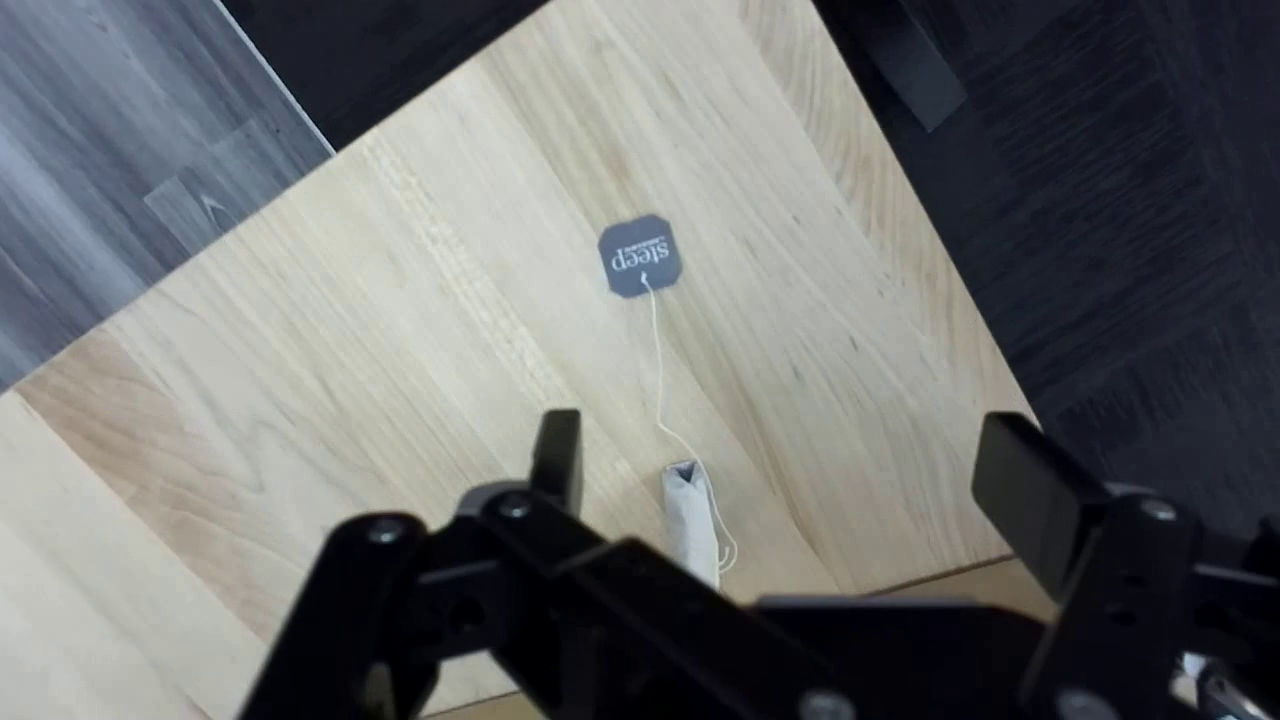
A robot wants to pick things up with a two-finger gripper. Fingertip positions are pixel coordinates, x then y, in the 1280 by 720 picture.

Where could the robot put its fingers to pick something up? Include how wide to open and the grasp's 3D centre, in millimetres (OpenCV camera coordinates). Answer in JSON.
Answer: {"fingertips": [[639, 518], [735, 503]], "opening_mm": 39, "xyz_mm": [17, 60, 298]}

